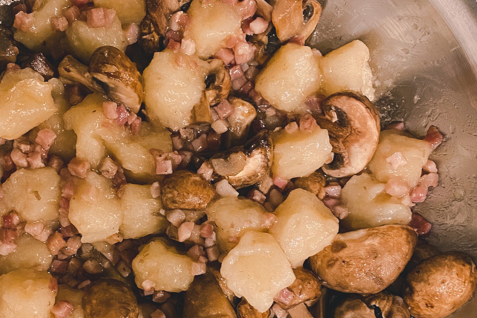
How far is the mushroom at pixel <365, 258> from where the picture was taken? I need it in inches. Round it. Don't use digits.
Twelve inches.
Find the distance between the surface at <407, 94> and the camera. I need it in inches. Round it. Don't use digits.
Thirteen inches.
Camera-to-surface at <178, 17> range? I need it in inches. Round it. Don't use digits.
Thirteen inches.
